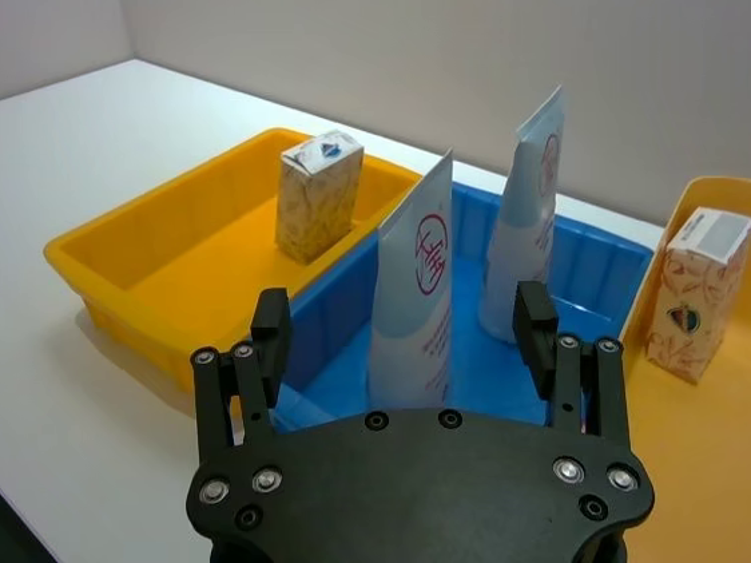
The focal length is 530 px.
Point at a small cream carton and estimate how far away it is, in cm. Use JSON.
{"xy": [704, 256], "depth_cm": 30.1}
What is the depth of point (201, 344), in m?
0.286
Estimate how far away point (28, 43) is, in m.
0.722
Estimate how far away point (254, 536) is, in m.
0.094
